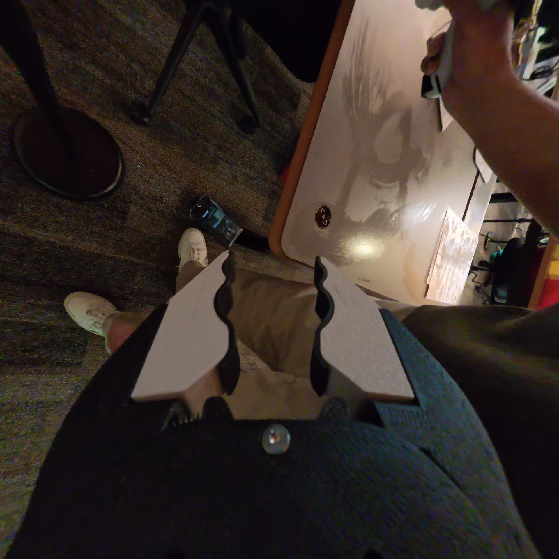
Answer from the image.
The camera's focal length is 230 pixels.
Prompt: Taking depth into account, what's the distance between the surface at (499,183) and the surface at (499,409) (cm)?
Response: 350.2 cm

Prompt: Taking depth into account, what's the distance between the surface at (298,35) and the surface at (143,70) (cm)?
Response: 59.5 cm

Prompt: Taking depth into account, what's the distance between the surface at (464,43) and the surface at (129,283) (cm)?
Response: 96.8 cm

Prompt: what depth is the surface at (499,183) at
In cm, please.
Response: 259.2 cm

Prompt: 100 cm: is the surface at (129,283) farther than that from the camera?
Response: no

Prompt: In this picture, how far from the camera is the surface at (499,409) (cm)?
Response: 18.3 cm

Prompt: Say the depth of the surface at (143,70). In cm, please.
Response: 74.7 cm

